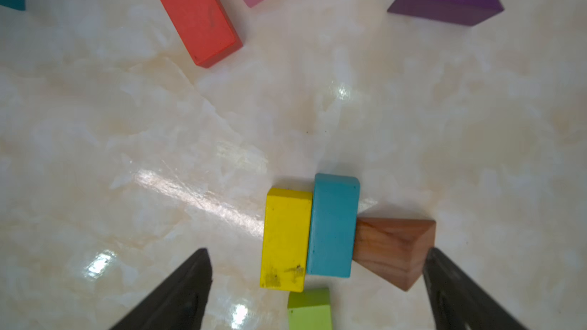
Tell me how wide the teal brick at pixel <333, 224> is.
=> About 3.0 centimetres
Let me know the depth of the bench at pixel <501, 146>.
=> About 17.1 centimetres
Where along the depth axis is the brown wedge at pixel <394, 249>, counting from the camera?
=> About 15.9 centimetres
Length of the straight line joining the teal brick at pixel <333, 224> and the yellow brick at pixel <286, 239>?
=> About 3.3 centimetres
